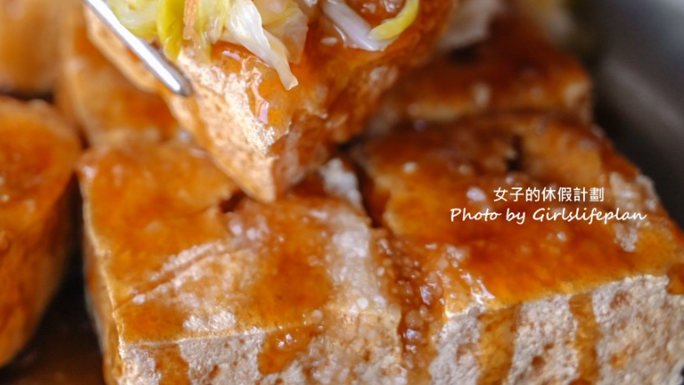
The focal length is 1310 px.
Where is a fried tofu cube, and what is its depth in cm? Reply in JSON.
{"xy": [307, 108], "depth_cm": 15.8}
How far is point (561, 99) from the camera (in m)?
0.194
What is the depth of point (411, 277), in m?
0.162
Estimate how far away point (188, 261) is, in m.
0.163
